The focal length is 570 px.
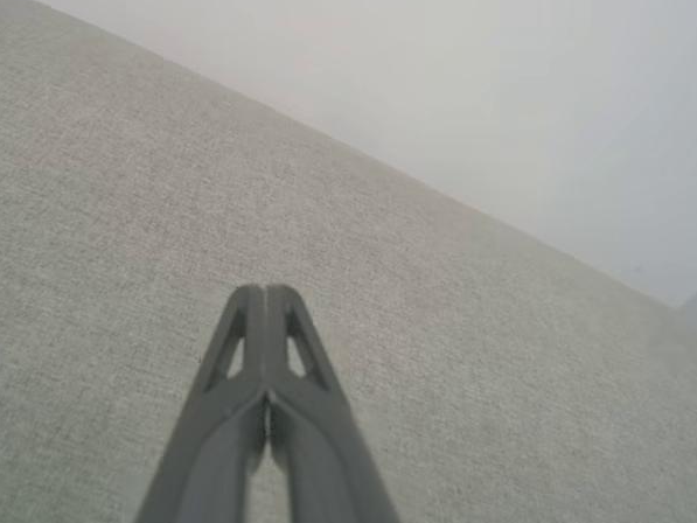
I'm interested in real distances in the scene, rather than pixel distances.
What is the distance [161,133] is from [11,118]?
0.290 feet

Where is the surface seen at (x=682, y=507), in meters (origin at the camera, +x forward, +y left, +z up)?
(0.331, -0.173, -0.128)

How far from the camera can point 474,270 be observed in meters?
0.404

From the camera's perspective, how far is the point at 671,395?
1.356 feet

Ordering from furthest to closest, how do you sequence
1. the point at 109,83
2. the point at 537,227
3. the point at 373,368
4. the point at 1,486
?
the point at 537,227, the point at 109,83, the point at 373,368, the point at 1,486

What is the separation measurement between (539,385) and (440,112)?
432mm

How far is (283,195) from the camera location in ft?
1.158

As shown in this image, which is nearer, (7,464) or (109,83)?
(7,464)

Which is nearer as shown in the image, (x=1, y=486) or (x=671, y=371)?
(x=1, y=486)

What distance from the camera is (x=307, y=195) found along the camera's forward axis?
0.367 metres

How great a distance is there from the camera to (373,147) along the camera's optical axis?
71.7 cm

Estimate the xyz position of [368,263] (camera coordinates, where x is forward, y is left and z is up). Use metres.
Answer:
(0.341, -0.010, 0.000)

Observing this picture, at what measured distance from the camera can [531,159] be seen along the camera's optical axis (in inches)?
28.91

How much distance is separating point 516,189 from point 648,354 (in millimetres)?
352

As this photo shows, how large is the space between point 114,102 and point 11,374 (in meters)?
0.217

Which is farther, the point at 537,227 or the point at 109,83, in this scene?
the point at 537,227

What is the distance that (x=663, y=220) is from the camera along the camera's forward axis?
0.793 metres

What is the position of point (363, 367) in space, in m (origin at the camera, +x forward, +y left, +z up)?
(0.278, -0.006, -0.049)

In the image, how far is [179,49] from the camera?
2.069 ft

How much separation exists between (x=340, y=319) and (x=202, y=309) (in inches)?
2.87

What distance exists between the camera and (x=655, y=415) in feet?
1.255

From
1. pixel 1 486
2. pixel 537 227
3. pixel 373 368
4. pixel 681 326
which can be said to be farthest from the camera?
pixel 537 227

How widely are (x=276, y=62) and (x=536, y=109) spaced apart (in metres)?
0.314
